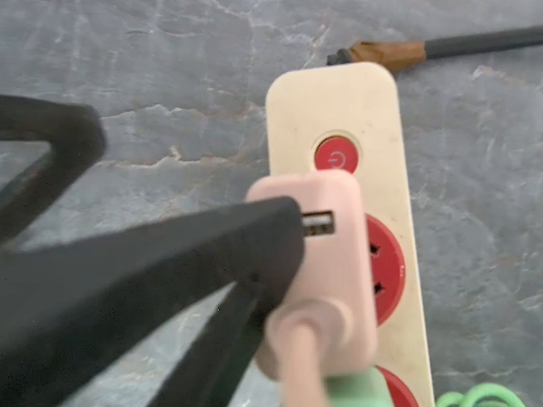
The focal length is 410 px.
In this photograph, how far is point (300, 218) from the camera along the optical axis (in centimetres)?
8.1

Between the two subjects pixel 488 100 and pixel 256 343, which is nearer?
pixel 256 343

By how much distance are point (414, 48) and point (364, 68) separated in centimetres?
4.1

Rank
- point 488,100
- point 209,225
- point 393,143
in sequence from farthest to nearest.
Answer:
point 488,100
point 393,143
point 209,225

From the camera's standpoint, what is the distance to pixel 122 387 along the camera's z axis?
17.2 cm

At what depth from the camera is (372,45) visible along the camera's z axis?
16.6 cm

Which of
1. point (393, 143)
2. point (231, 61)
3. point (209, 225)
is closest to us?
point (209, 225)

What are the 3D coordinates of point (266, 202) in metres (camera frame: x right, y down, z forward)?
(0.000, 0.000, 0.075)

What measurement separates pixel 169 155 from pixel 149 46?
0.157ft

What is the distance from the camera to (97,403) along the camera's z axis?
173 millimetres

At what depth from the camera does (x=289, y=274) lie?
0.267 feet

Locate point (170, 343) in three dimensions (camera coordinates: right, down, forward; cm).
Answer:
(-3.8, 5.1, 17.0)

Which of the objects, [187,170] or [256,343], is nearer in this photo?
[256,343]

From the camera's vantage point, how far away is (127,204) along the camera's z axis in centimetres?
18.2

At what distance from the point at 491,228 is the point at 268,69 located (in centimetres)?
11.0

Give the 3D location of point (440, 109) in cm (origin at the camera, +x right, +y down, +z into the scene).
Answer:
(6.9, -3.6, 15.9)

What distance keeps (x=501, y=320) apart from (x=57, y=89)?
20.6 centimetres

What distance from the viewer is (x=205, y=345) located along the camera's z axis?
2.84 inches

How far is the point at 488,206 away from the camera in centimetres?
14.9

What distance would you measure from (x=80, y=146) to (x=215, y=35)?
0.265 ft

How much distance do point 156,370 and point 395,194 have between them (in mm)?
113

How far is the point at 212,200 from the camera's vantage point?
0.174 m
